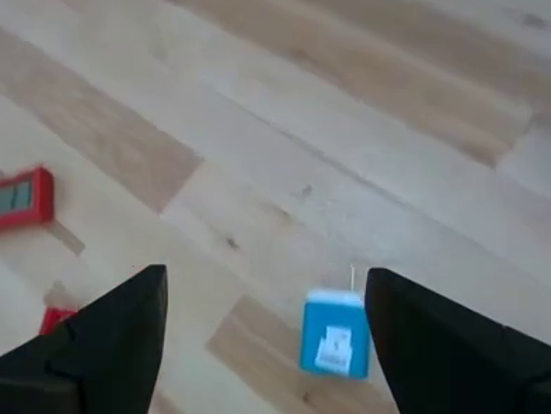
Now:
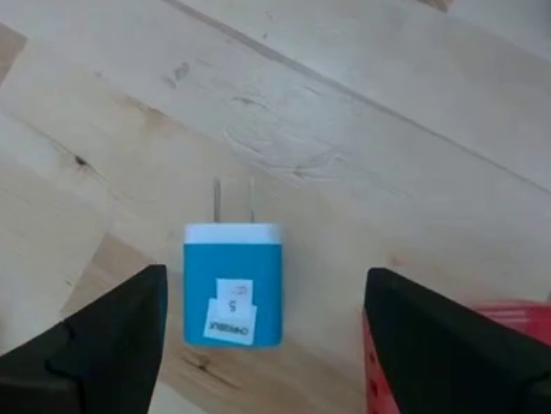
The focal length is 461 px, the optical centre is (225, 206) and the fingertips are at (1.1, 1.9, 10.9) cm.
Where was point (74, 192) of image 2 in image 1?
[224, 263]
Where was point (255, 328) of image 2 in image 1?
[350, 362]
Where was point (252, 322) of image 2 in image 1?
[348, 358]
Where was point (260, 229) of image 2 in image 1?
[358, 297]
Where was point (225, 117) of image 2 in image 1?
[335, 224]
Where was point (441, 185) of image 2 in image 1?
[490, 288]
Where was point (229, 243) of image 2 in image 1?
[336, 305]
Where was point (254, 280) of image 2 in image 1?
[352, 330]
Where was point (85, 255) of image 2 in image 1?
[226, 307]
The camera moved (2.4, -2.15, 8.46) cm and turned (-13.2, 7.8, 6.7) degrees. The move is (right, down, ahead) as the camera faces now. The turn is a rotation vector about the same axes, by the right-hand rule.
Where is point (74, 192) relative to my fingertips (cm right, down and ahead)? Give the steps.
Same point in image 1: (224, 263)
Lens distortion: small
Corrected for the turn = (224, 263) rotated by (13.2, -7.8, -6.7) degrees = (161, 160)
Parallax in x = 161 − 74 = 87 px
Pixels from centre = 161 − 225 = -64 px
Depth = (focal length × move right − pixels from centre × move ahead) / parallax = (461 × 2.4 − (-64) × 8.46) / 87 = (1106.4 − (-541.44)) / 87 = 1647.84 / 87 = 18.9 cm
Right of the camera = (x − centre x) × depth / focal length = (74 − 225) × 18.9 / 461 = -6.2 cm
Down from the camera = (y − centre y) × depth / focal length = (192 − 206) × 18.9 / 461 = -0.6 cm
Offset = (right, down, depth) − fingertips = (-6.2, -0.6, 18.9) − (1.1, 1.9, 10.9) = (-7.3, -2.5, 8.0) cm
Would closing now pinch that exact spot? no
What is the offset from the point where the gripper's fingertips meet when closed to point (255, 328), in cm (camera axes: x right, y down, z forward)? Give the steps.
Same point in image 1: (350, 362)
Lens distortion: small
Corrected for the turn = (350, 362) rotated by (13.2, -7.8, -6.7) degrees = (290, 237)
Parallax in y = 237 − 328 = -91 px
Pixels from centre = 237 − 206 = 31 px
Depth = (focal length × move down − pixels from centre × move ahead) / parallax = (461 × (-2.15) − 31 × 8.46) / (-91) = (-991.15 − 262.26) / (-91) = -1253.41 / (-91) = 13.8 cm
Right of the camera = (x − centre x) × depth / focal length = (255 − 225) × 13.8 / 461 = 0.9 cm
Down from the camera = (y − centre y) × depth / focal length = (328 − 206) × 13.8 / 461 = 3.7 cm
Offset = (right, down, depth) − fingertips = (0.9, 3.7, 13.8) − (1.1, 1.9, 10.9) = (-0.2, 1.8, 2.9) cm
Would closing now pinch that exact spot? no
